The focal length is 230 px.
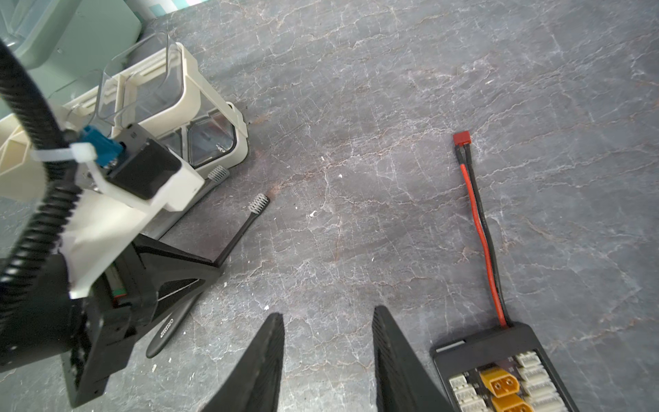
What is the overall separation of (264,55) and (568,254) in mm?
402

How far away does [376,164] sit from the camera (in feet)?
0.792

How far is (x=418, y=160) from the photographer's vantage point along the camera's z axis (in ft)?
0.757

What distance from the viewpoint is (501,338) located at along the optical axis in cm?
15.7

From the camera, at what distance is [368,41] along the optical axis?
300mm

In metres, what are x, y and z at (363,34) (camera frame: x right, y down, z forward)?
(0.053, -0.203, 0.306)

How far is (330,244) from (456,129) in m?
0.166

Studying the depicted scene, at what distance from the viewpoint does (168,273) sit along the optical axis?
0.172 metres

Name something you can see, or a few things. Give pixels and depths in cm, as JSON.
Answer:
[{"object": "red-and-black lead", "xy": [477, 221], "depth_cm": 18.8}, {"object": "black connector board", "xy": [488, 351], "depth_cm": 15.6}, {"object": "toothbrush holder", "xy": [203, 107], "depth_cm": 22.3}]

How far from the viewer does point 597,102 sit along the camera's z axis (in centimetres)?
20.6

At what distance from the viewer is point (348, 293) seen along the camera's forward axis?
20.8cm

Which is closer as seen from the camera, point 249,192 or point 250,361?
point 250,361

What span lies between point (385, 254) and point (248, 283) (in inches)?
5.50

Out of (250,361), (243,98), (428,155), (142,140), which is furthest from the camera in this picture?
(243,98)

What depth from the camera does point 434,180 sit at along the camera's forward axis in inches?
8.68

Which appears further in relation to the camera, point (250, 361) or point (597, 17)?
point (597, 17)

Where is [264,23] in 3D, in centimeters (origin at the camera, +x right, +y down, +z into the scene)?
(-9.5, -26.3, 37.0)

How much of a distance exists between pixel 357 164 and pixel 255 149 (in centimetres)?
13.1
